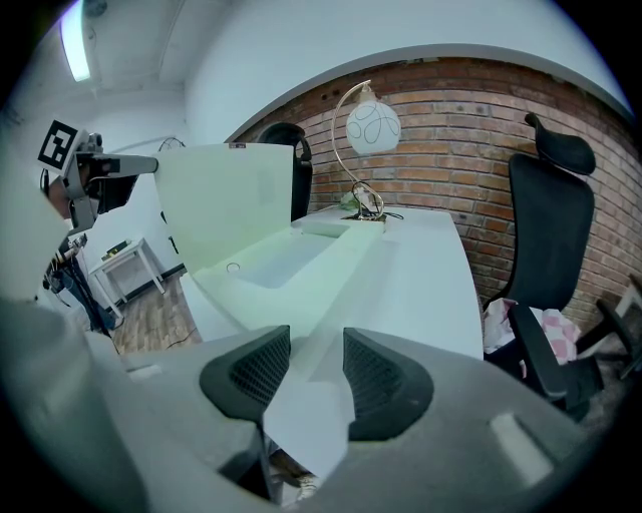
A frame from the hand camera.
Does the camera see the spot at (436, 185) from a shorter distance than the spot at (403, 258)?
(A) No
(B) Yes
A
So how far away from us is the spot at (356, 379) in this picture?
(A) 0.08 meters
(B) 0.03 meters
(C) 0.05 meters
A
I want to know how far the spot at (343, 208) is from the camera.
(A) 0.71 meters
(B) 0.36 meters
A
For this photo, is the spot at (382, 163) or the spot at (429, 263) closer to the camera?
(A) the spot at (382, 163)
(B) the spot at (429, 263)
B
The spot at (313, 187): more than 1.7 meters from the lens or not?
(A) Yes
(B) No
B
